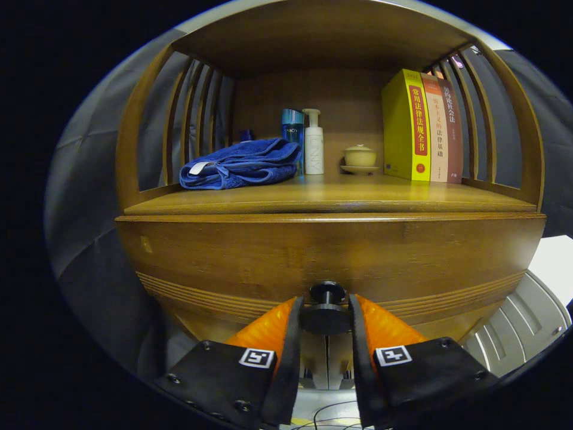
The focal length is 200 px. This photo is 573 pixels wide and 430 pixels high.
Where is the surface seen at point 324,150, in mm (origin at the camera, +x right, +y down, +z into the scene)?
(94, -194, 481)

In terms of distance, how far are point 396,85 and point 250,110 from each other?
0.400 metres

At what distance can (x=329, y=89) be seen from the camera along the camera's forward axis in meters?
0.434

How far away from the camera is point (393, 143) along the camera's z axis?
37.1 centimetres

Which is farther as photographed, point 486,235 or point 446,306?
point 446,306

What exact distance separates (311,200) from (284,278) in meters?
0.075

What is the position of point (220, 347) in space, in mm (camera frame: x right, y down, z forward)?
(-35, 68, 67)

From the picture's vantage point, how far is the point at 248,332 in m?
0.092

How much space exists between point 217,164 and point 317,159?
26.4 centimetres

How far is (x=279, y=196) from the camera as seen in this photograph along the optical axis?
0.570 ft

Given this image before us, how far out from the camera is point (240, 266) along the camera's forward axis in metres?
0.158

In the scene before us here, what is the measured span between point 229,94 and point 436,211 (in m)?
0.622

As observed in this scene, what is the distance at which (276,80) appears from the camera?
45.9 centimetres

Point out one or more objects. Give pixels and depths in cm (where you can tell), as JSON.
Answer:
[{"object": "blue bottle", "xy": [292, 128], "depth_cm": 41.5}, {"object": "folded blue towel", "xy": [240, 163], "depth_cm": 25.3}, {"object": "worktop", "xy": [327, 199], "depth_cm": 14.3}, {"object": "saucer", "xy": [359, 169], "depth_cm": 39.2}, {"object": "black knob", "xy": [326, 304]}]

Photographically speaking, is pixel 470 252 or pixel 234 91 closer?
pixel 470 252

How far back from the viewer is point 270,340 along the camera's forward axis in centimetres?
8.4

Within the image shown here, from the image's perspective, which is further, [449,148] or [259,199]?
[449,148]

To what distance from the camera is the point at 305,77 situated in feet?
1.440
